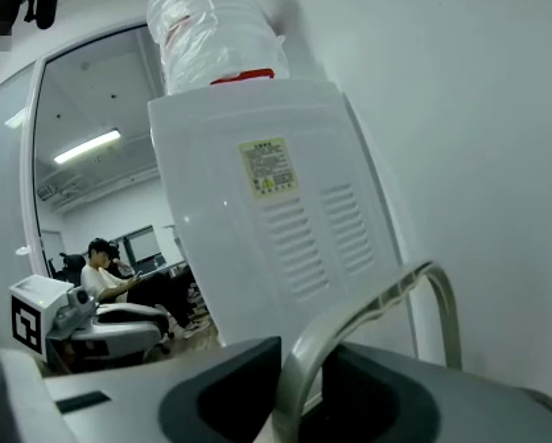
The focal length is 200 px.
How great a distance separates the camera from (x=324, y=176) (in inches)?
10.25

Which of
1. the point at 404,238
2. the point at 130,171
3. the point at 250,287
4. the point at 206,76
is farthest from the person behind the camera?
the point at 130,171

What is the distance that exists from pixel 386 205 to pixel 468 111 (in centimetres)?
16.8

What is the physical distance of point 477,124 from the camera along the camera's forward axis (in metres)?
0.12

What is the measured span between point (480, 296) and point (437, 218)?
111 mm

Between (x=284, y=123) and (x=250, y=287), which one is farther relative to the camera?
(x=284, y=123)

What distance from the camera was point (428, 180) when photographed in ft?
0.63

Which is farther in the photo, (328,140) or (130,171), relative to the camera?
(130,171)

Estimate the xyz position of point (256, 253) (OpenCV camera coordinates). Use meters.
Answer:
(-0.022, 0.036, 0.229)

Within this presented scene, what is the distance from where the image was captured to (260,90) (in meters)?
0.25

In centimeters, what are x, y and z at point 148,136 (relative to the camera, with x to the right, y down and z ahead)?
(-245.4, -163.4, 350.6)

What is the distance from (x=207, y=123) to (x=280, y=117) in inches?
3.61

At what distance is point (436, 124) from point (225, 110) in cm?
24.3

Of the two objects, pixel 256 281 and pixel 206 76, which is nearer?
pixel 256 281

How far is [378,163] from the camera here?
0.26 metres

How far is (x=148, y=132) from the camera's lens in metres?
3.48

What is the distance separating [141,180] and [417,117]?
515.1 centimetres

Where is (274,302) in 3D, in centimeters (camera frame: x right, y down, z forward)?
(-0.4, 9.6, 22.7)

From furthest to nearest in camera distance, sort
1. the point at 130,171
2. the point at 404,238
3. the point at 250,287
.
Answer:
the point at 130,171, the point at 404,238, the point at 250,287

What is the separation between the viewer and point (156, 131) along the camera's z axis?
0.21 meters

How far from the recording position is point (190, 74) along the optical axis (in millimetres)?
302

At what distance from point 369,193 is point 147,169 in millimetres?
4960

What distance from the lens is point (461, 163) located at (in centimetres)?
14.9
